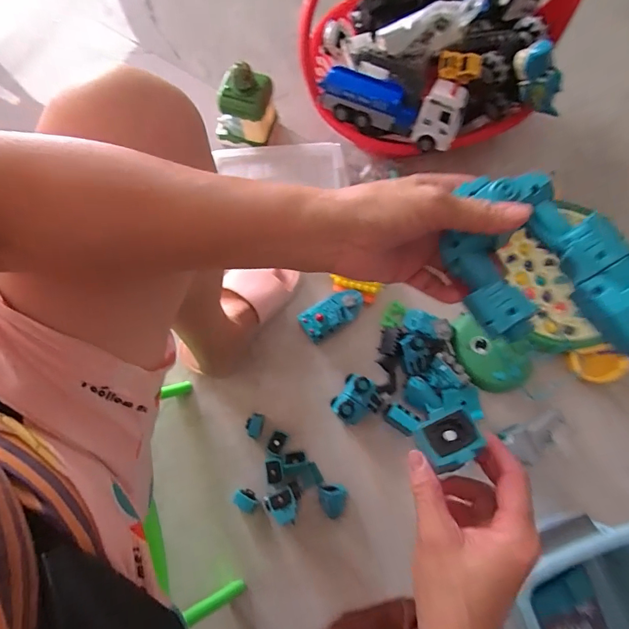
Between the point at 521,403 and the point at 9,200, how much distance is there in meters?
0.68

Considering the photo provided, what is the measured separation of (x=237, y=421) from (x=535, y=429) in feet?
1.51

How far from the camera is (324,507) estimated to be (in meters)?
0.59

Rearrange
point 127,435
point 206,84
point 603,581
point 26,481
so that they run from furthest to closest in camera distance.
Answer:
point 206,84, point 603,581, point 127,435, point 26,481

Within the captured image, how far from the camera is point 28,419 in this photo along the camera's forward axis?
30.1 centimetres

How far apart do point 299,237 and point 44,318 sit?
0.666 ft

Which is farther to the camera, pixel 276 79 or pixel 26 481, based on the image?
pixel 276 79

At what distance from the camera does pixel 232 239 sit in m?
0.24

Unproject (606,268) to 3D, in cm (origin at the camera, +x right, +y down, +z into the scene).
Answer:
(15.7, -2.5, 21.1)

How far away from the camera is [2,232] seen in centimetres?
22.2

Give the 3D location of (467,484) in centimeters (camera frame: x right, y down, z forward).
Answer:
(11.2, 12.4, 28.7)

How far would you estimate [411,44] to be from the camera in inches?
21.48

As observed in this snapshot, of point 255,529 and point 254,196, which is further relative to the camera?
point 255,529

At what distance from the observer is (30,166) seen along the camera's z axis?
0.690 ft

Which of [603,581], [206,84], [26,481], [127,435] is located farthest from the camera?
[206,84]

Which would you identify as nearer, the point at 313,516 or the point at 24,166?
the point at 24,166

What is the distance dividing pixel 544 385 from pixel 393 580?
374 mm

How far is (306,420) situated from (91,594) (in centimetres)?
46.2

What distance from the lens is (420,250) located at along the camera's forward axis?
0.894 ft

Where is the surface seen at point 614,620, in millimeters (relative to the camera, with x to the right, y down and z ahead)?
(425, 433, 556)

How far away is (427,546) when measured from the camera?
234mm

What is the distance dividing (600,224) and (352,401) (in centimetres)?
44.3

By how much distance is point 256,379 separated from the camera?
2.204 ft
